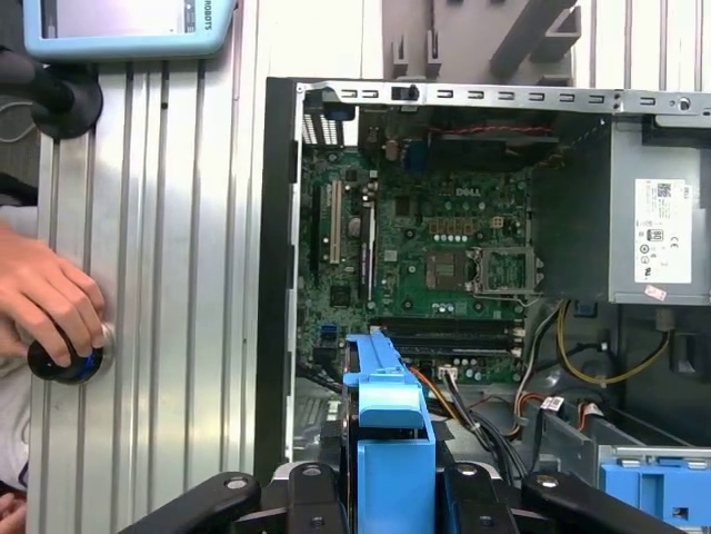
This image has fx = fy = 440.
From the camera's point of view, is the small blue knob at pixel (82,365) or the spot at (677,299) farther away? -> The small blue knob at pixel (82,365).
